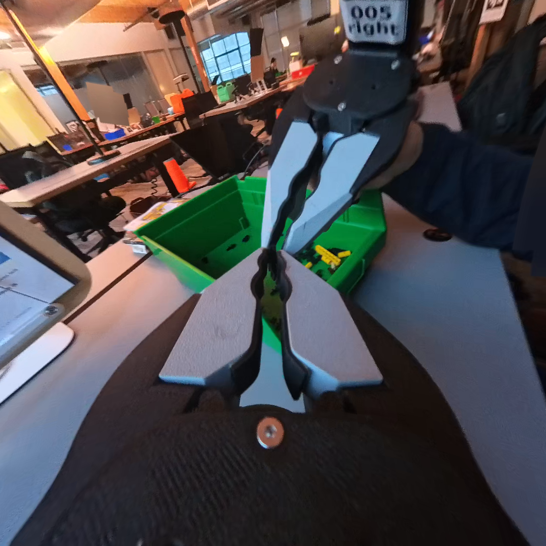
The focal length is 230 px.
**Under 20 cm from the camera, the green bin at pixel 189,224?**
Nope

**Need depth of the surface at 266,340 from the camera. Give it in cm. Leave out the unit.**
24.7

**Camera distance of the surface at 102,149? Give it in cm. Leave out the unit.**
439.1

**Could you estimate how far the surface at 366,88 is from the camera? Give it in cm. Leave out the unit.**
15.4

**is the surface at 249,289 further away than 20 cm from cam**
Nope

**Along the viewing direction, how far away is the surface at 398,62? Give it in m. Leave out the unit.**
0.151

